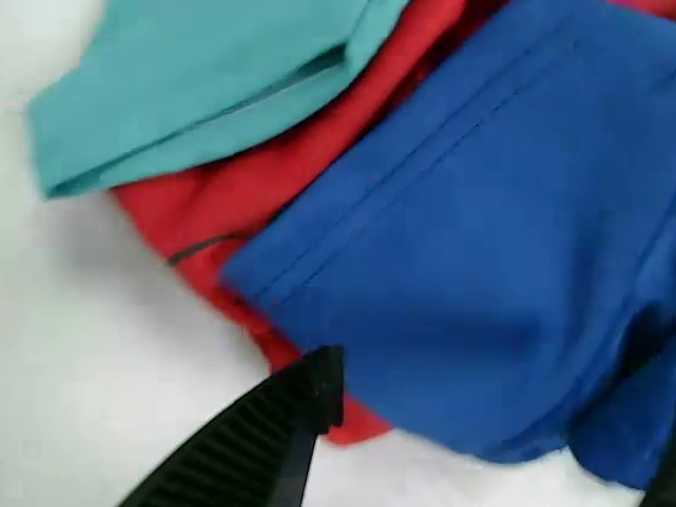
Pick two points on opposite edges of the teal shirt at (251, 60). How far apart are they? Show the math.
Actual size: about 13.4 cm
Endpoints: (29, 111), (389, 29)
Apparent size = sqrt((389 - 29)^2 + (111 - 29)^2) = 369 px
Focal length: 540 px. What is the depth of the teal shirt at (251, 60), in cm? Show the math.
Depth = focal length * actual size / apparent size = 540 * 13.4 / 369 = 19.6 cm
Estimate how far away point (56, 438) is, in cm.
23.1
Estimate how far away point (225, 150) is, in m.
0.20
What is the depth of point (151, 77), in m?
0.20
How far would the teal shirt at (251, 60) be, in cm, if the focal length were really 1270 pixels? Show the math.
Depth = focal length * actual size / apparent size = 1270 * 13.4 / 369 = 46.1 cm
